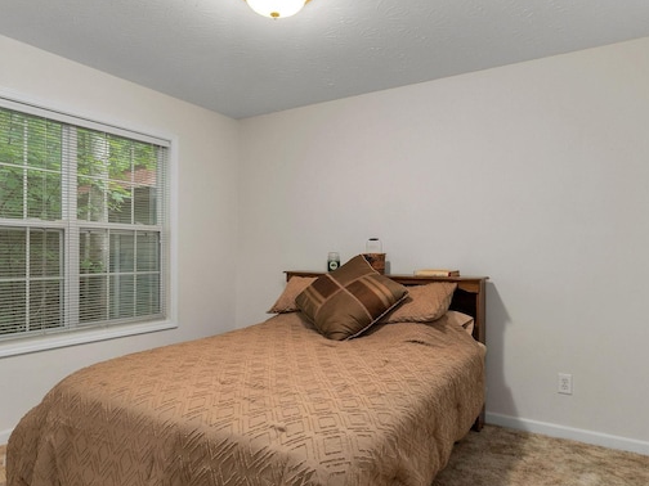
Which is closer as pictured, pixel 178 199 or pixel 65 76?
pixel 65 76

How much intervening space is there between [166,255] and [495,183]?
2.52 m

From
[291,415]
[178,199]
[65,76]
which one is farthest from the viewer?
[178,199]

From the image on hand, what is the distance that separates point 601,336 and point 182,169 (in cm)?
319

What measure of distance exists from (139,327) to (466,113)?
2836mm

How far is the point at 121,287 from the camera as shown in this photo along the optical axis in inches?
132

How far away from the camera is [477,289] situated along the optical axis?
2.82 meters

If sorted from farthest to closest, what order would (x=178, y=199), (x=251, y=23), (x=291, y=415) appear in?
(x=178, y=199) → (x=251, y=23) → (x=291, y=415)

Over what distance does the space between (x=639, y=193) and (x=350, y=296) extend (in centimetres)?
172

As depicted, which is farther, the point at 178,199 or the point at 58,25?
the point at 178,199

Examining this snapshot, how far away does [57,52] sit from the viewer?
277 cm

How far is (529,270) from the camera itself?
2918 millimetres

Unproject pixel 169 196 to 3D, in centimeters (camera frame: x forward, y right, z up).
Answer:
(361, -126, 38)

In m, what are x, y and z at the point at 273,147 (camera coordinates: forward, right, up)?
(4.05, -0.46, 0.86)

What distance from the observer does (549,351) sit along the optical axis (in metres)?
2.86

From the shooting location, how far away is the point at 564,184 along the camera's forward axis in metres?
2.81

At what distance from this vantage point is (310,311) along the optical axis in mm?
2826

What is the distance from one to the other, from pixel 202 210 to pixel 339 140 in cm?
132

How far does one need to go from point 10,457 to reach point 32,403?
1.01 metres

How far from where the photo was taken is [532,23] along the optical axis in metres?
2.45

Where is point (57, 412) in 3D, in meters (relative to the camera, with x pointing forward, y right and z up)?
(1.70, -1.04, -0.66)

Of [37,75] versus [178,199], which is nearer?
[37,75]

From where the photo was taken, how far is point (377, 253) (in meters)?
3.33
